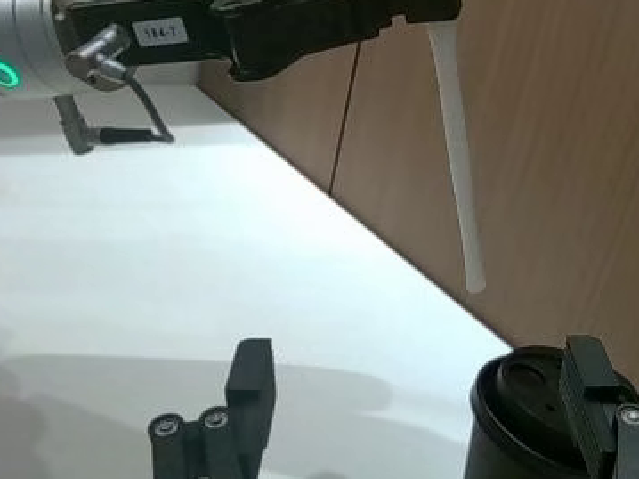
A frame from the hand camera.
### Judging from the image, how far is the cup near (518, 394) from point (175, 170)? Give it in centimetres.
53.1

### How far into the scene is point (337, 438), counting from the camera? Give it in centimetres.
44.5

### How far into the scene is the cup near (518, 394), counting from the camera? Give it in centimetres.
33.7

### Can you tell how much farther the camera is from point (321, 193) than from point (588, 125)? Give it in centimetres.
30.2

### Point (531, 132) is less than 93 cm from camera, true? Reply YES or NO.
YES

